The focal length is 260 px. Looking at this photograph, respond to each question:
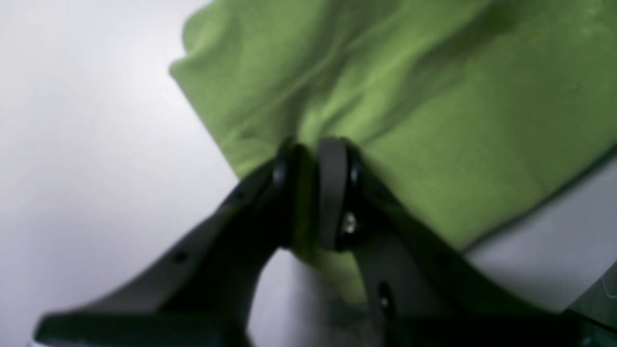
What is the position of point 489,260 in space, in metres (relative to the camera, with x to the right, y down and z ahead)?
(0.090, 0.043, 0.133)

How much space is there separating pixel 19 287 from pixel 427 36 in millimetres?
227

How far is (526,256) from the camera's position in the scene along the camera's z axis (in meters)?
0.13

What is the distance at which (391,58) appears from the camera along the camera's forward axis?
4.26 inches

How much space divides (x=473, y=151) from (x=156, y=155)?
141 millimetres

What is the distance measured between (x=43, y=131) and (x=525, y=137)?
0.22 m

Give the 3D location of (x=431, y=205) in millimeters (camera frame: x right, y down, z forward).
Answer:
(51, 13, 114)

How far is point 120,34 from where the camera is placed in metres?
0.11

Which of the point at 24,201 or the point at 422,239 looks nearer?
the point at 422,239

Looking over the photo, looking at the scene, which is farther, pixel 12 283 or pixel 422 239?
pixel 12 283

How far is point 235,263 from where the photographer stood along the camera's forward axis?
7.3 centimetres

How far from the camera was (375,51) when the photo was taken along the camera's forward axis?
4.28 inches

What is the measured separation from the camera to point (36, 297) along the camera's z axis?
130 mm

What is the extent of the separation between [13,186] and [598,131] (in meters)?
0.27

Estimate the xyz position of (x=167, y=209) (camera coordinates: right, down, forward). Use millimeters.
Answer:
(-68, 16, 123)

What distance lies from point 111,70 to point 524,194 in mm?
190

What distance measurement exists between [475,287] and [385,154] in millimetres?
68

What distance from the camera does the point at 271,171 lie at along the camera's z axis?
95mm

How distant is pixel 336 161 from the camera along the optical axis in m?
0.09

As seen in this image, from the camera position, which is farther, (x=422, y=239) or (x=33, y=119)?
(x=33, y=119)

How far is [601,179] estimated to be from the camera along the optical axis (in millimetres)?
126
